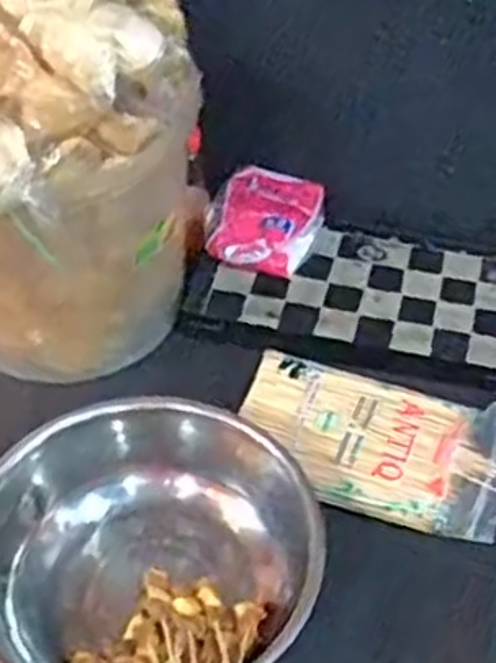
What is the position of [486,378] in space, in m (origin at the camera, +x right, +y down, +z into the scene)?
(0.244, 0.048, 0.954)

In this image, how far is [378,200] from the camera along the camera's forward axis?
1053 millimetres

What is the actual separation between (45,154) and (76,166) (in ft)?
0.090

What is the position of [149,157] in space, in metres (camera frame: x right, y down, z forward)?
(-0.082, -0.145, 0.832)

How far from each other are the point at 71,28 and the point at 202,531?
43.2cm

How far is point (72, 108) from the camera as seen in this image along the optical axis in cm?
75.2

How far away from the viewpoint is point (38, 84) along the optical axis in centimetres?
75.1

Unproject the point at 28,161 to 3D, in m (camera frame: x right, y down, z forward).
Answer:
(-0.160, -0.124, 0.732)

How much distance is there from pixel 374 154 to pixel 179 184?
0.660ft

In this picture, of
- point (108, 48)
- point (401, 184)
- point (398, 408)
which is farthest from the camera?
point (401, 184)

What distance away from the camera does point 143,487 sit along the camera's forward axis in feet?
2.832

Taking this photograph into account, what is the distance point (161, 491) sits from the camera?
2.858ft

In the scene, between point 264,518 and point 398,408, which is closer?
point 264,518

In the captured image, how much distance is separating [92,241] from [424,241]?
1.276 ft

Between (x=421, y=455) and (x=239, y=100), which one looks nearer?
(x=421, y=455)

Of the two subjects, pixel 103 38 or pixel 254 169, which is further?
pixel 254 169

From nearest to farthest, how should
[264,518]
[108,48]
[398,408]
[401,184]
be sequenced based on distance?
[108,48], [264,518], [398,408], [401,184]

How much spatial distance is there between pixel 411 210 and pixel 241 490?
377 millimetres

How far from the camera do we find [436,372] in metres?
0.955

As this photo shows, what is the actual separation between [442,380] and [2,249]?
44.1 cm

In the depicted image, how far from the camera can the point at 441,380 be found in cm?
96.1

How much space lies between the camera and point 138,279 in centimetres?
95.1

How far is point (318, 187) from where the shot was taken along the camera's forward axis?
1.038m
